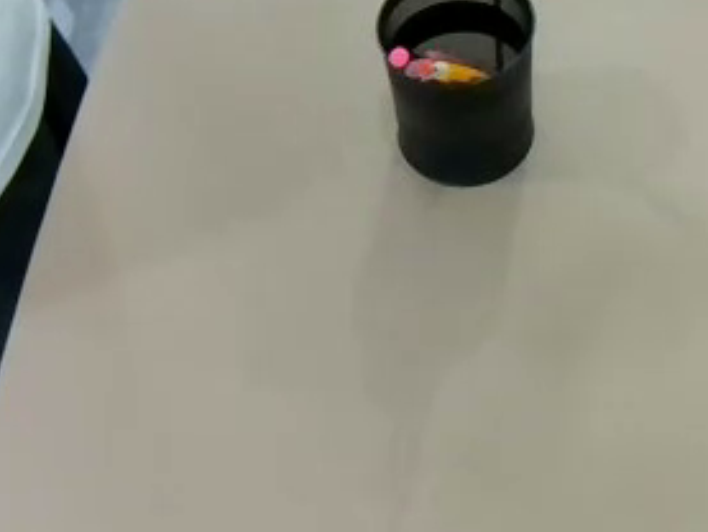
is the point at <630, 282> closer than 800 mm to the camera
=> Yes.
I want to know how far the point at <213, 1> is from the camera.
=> 635 mm.
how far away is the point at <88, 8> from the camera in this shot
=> 1906 mm.
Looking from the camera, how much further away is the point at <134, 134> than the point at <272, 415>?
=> 96 mm.
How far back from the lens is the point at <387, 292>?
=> 519 mm.
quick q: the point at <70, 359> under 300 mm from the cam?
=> No.
